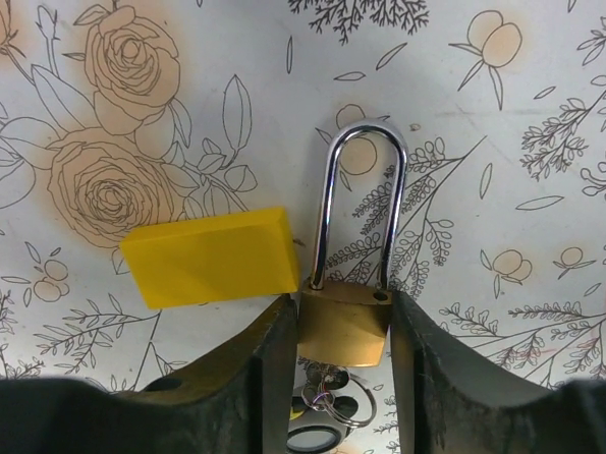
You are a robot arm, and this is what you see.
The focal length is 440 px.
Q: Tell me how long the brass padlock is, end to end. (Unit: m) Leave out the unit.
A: 0.079
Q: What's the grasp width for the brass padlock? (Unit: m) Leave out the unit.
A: 0.024
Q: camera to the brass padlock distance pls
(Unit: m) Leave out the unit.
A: 0.140
